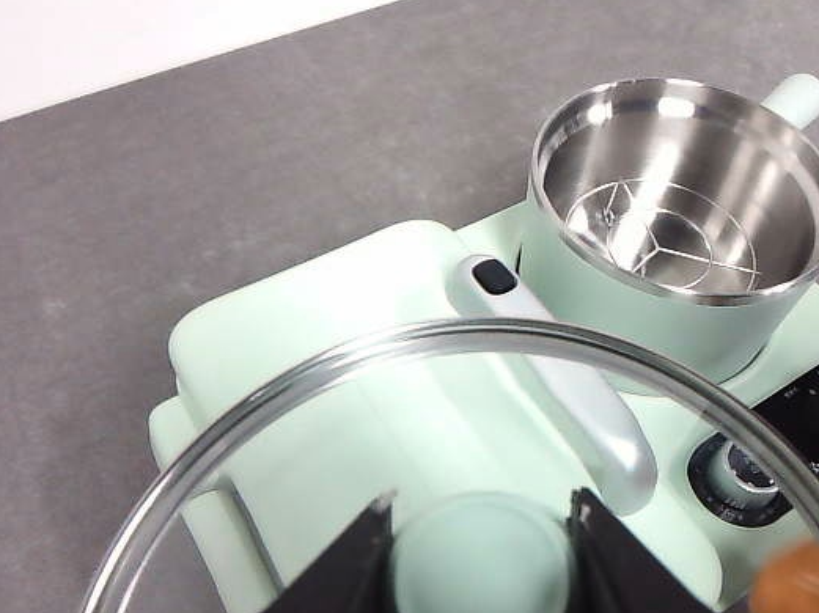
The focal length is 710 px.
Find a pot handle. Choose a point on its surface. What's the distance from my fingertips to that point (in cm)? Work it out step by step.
Where the fingertips would meet: pixel (487, 517), depth ≈ 12.3 cm
Pot handle: pixel (796, 98), depth ≈ 43.8 cm
Ahead = object depth − fingertip depth = 43.8 − 12.3 = 31.5 cm
Right of the fingertips ≈ 19.1 cm
Down from the fingertips ≈ -18.1 cm
Straight-line distance = √(ahead² + right² + down²) = √(31.5² + 19.1² + (-18.1)²) = 41.0 cm
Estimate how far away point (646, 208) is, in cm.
41.7
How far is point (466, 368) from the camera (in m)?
0.356
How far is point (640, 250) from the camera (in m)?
0.409
